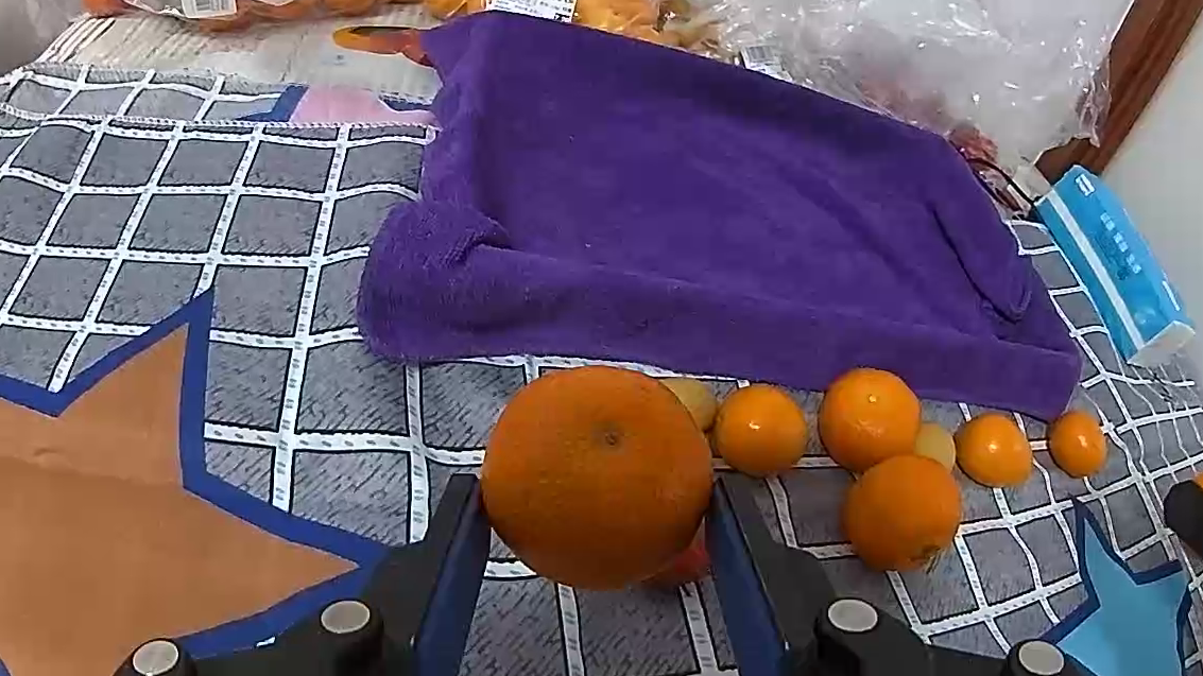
As seen in the frame, should the biggest orange at (598, 468) be carried up or down to reach the purple towel at (616, 200)?
Up.
Would a 50 mm gap between the fingers be too small for the biggest orange at (598, 468)?
Nope.
quick depth q: does the purple towel at (616, 200) need to go farther from the cam or closer to the cam to get to the biggest orange at (598, 468)?
Closer.
